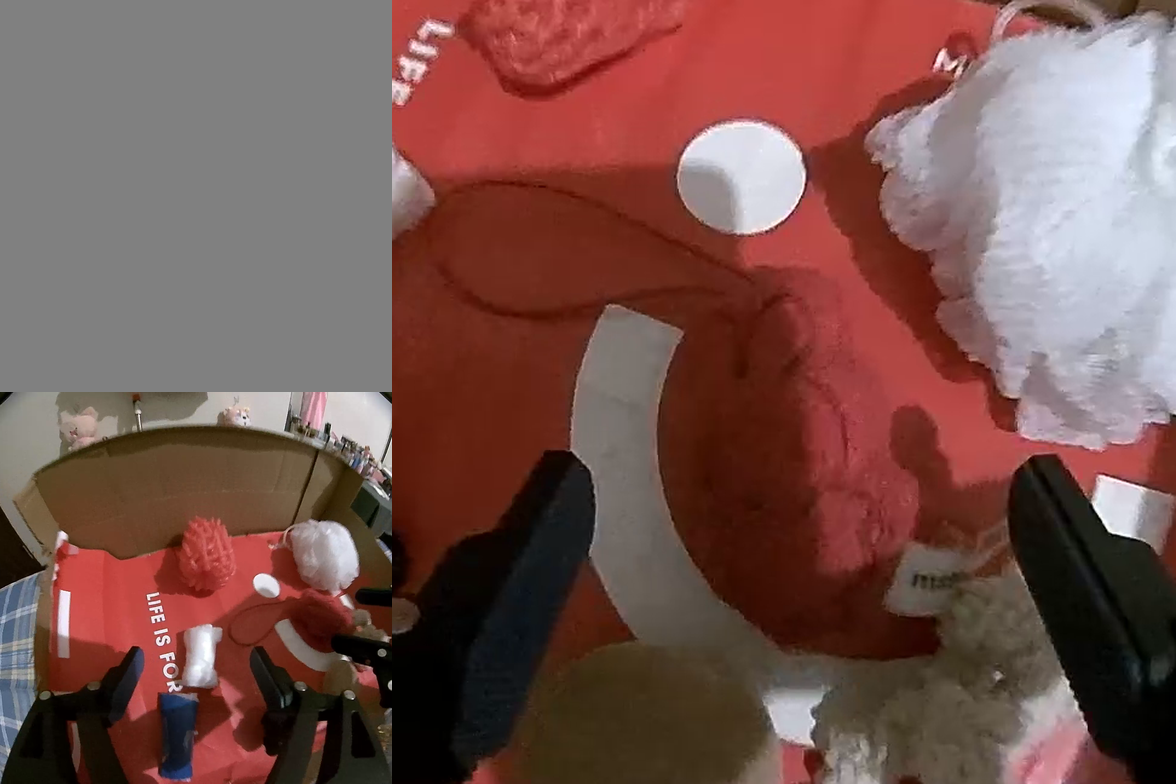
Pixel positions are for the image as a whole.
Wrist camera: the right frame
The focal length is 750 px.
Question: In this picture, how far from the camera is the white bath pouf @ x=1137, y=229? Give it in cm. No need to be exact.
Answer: 11 cm.

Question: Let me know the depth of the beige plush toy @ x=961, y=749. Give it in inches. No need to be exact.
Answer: 4 in.

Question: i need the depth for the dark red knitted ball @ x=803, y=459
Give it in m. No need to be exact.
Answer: 0.13 m.

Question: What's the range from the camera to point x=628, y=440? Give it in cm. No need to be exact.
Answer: 16 cm.

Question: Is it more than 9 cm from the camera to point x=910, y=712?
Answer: Yep.

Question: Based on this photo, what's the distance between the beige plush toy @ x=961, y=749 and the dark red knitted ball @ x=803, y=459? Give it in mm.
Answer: 57 mm.

